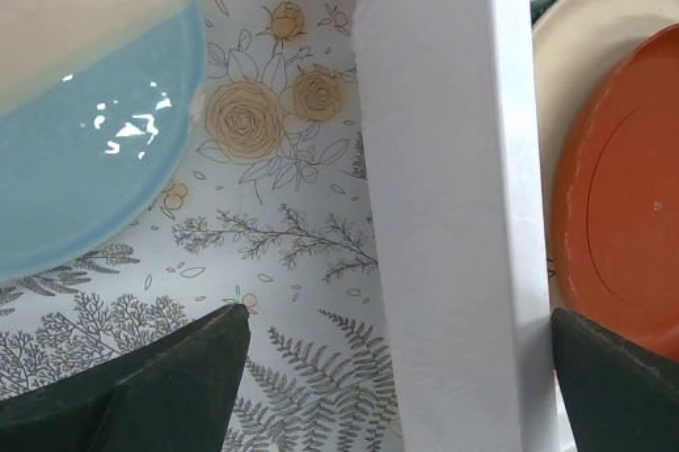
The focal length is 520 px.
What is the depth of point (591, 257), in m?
0.25
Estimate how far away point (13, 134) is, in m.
0.22
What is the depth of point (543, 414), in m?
0.15
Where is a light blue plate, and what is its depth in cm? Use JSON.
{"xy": [91, 132], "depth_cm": 22.9}
